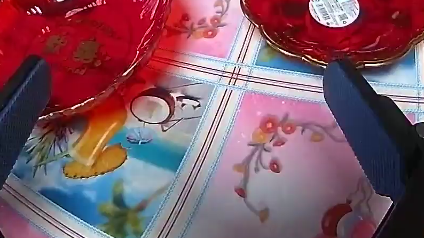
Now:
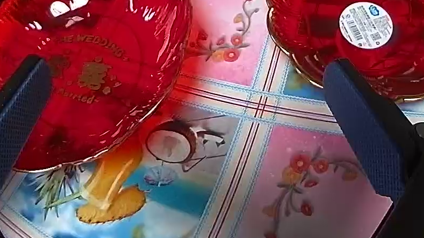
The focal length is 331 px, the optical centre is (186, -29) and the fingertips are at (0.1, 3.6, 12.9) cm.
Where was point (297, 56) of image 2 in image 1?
[269, 34]
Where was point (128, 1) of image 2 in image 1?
out of view
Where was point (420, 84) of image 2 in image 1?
[381, 54]
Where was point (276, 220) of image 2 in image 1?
[246, 176]
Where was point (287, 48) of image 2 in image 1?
[260, 26]
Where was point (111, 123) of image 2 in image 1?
[99, 90]
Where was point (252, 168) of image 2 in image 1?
[224, 129]
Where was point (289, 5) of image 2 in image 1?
out of view
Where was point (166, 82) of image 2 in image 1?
[149, 54]
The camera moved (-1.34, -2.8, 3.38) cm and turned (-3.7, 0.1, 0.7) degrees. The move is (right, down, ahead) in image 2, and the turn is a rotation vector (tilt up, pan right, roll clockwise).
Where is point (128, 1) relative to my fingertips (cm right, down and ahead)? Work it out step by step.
Match in image 1: out of view, so can't triangulate
Depth by eye ≈ 28.8 cm
Right of the camera = (x - centre x) * depth / focal length = (128 - 186) * 28.8 / 331 = -5.0 cm
Down from the camera = (y - centre y) * depth / focal length = (1 - (-29)) * 28.8 / 331 = 2.6 cm
From the fingertips = (right, down, depth) - fingertips = (-5.0, 2.6, 28.8) - (0.1, 3.6, 12.9) = (-5.1, -1.0, 15.9) cm
Between the fingers? no
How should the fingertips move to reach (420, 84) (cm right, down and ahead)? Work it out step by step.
Match in image 1: (381, 54)
Lens distortion: too large to triangulate
Depth by eye ≈ 15.4 cm
Right of the camera ≈ 14.2 cm
Down from the camera ≈ 6.9 cm
From the fingertips = (right, down, depth) - fingertips = (14.2, 6.9, 15.4) - (0.1, 3.6, 12.9) = (14.1, 3.3, 2.5) cm
Between the fingers? no
